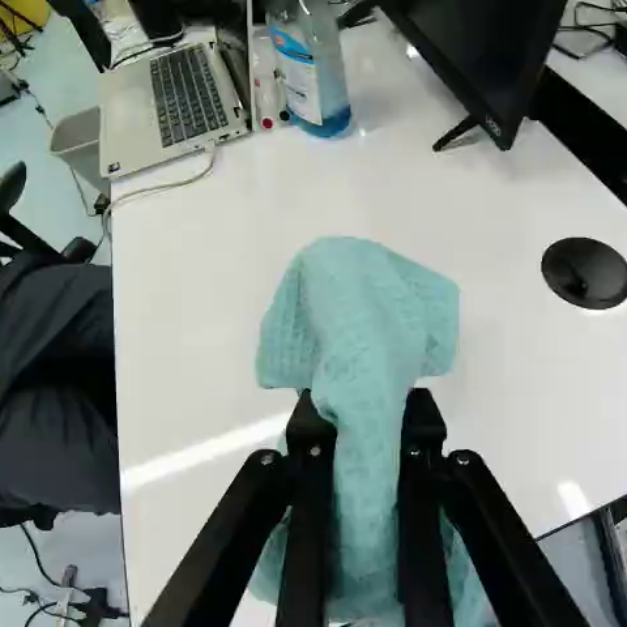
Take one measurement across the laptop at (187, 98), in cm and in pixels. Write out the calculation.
True size ≈ 22.9 cm
Opposite edges: (100, 128), (235, 82)
Size in pixels = sqrt((235 - 100)^2 + (128 - 82)^2) = 143 px
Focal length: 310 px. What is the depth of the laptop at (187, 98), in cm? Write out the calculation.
Distance from the camera = focal length * true size / size in pixels = 310 * 22.9 / 143 = 49.6 cm
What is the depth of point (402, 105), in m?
0.470
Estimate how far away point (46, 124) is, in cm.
194.1
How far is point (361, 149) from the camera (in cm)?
43.7
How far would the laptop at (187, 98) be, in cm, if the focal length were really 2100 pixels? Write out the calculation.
Distance from the camera = focal length * true size / size in pixels = 2100 * 22.9 / 143 = 336.3 cm
